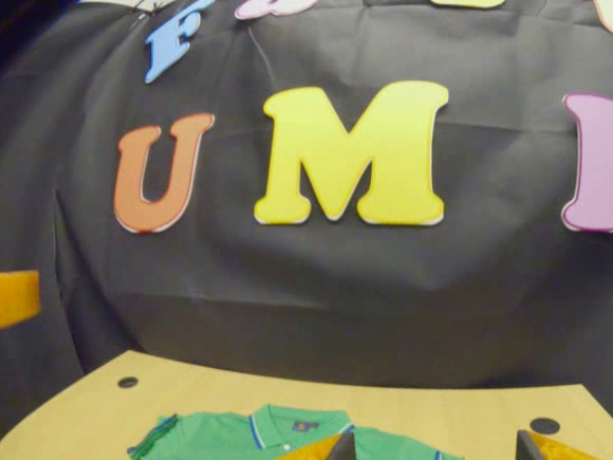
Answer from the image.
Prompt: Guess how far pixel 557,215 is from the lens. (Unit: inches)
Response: 19.0 in.

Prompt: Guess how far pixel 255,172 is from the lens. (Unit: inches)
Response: 27.3 in.

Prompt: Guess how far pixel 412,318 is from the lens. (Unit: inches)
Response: 22.5 in.

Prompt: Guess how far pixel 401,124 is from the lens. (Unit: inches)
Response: 23.5 in.

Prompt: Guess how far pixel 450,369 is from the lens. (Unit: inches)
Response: 22.2 in.

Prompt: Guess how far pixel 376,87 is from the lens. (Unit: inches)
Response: 24.7 in.

